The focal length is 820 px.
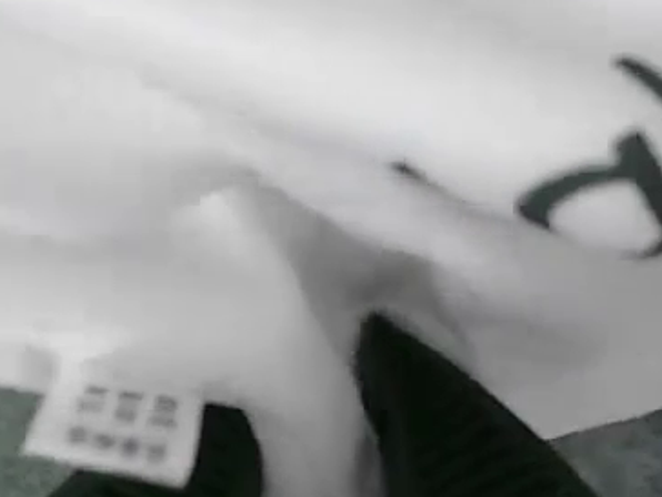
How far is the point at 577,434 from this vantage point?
4.84 inches

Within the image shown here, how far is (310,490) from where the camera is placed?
114 mm

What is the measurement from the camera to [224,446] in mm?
103

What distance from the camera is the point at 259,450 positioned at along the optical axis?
4.25 inches

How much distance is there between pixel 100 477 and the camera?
0.095 m

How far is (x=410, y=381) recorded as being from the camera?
0.112m

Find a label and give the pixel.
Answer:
[122,426]
